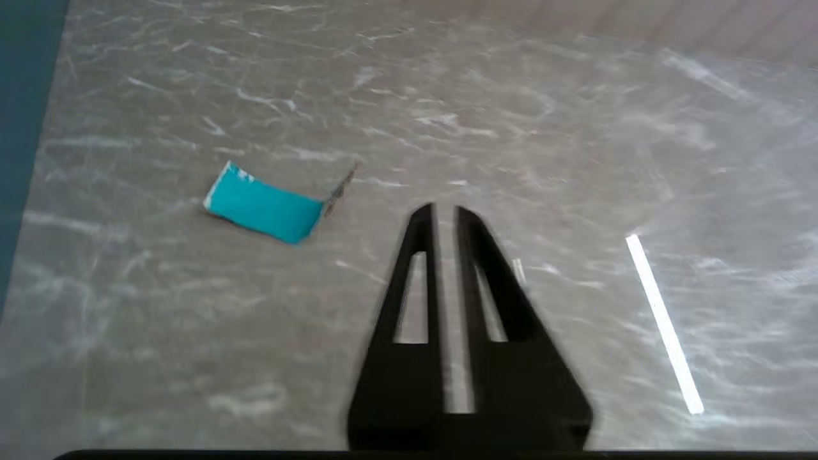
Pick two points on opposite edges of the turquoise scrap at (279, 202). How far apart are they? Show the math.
Physical size: about 9.0 cm
Edge pixels: (204, 200), (333, 204)
Size in the image = sqrt((333 - 204)^2 + (204 - 200)^2) = 129 px
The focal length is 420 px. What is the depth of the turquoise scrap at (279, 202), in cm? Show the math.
Distance = focal length * physical size / size in the image = 420 * 9.0 / 129 = 29.3 cm
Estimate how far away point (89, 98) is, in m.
0.301
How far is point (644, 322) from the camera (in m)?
0.346
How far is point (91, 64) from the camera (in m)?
0.314
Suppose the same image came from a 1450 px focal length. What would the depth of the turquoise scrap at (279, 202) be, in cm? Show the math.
Distance = focal length * physical size / size in the image = 1450 * 9.0 / 129 = 101.2 cm
